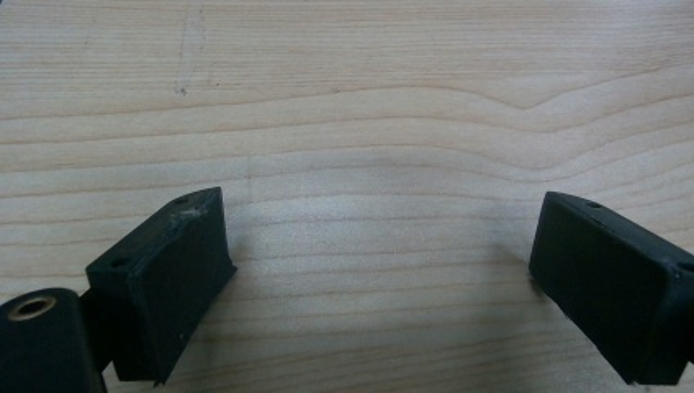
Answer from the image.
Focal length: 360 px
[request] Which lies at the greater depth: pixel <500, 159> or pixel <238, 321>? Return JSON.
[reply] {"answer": "pixel <500, 159>"}
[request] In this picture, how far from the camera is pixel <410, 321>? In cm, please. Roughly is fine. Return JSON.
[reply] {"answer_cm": 9}
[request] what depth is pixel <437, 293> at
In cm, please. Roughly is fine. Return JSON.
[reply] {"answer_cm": 10}
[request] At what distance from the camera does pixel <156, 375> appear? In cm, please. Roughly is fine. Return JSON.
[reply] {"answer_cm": 6}
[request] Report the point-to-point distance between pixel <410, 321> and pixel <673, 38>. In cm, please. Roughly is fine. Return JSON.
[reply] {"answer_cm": 16}
